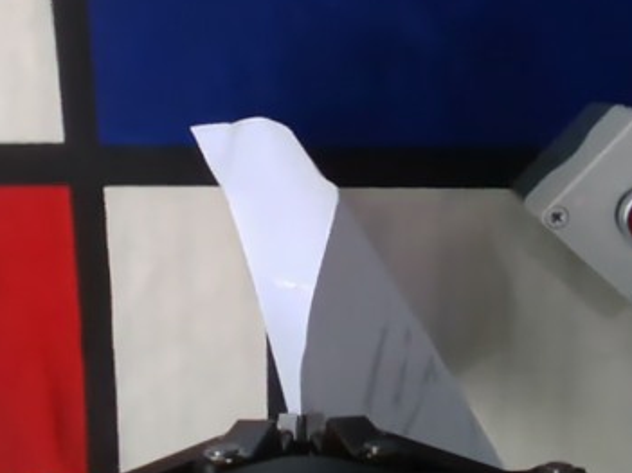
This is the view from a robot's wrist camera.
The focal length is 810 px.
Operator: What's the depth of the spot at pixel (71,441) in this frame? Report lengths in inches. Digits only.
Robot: 20.9
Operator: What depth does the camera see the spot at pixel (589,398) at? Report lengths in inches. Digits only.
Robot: 20.2
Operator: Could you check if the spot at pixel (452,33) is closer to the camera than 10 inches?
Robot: no
